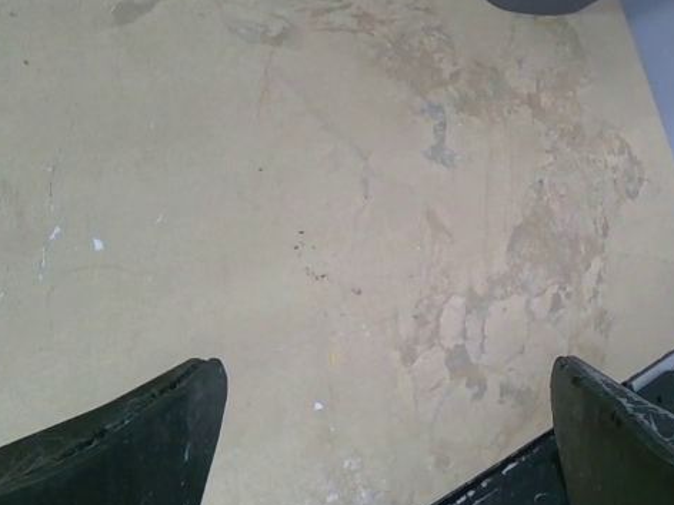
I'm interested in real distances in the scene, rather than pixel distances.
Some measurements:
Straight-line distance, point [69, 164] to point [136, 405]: 29 cm.
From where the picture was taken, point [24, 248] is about 35 cm away.
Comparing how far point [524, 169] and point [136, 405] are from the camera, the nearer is point [136, 405].
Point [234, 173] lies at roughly 41 cm from the camera.
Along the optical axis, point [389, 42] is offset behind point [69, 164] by 14 cm.
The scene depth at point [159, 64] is 41 cm.
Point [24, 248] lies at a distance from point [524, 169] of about 40 cm.
